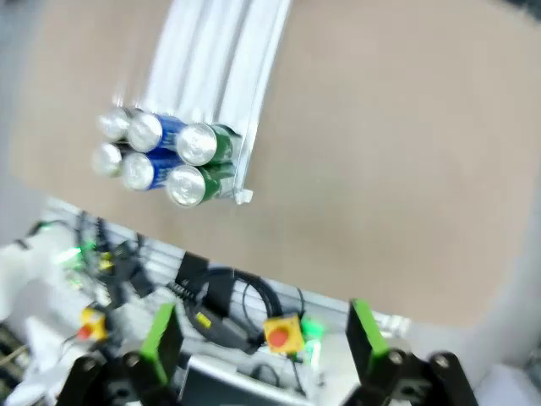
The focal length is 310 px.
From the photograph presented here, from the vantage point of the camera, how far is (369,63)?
0.42 m

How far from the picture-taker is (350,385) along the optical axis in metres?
0.48

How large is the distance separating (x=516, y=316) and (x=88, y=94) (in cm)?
210.3

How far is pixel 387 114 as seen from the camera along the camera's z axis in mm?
429

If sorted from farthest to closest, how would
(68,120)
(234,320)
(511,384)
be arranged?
(511,384) > (234,320) > (68,120)

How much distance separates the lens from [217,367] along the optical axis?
0.70 m

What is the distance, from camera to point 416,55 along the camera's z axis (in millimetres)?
401

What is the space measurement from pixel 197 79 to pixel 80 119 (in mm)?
286

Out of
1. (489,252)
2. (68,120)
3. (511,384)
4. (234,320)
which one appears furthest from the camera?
(511,384)

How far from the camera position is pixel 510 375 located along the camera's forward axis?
3.983ft

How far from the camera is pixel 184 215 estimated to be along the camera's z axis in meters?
0.52

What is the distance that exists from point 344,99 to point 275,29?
6.21 inches

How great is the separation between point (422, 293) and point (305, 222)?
23.7 cm

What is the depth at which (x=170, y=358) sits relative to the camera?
0.357ft

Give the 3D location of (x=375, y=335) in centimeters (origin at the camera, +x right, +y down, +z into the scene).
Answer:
(3.9, 4.6, 10.4)

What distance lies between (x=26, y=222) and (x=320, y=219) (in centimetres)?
238.4

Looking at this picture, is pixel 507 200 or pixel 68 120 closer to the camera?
pixel 507 200

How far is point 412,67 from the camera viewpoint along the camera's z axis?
1.335 ft

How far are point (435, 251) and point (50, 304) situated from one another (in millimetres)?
1167

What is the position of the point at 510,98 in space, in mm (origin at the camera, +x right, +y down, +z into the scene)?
(399, -188, 378)

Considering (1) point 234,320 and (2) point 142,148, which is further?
(1) point 234,320

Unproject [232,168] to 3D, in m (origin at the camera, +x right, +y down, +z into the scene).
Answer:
(-0.059, -0.064, 0.456)

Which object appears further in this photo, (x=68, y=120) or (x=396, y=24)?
(x=68, y=120)
